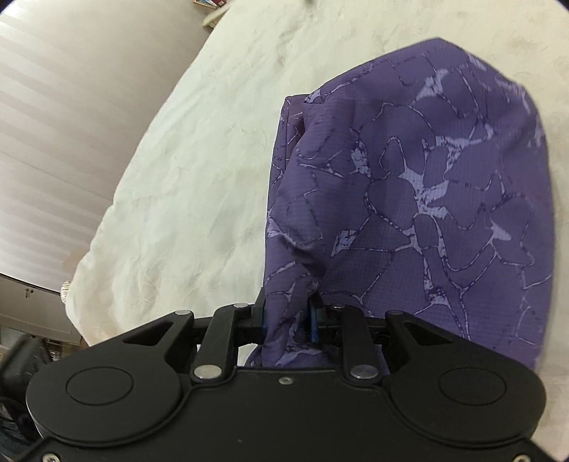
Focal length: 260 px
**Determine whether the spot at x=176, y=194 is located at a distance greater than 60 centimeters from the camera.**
Nope.

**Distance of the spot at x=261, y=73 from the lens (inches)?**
That's 14.8 inches.

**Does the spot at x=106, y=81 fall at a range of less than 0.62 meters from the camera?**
Nope.

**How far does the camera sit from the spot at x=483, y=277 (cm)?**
Its depth is about 12.5 centimeters.

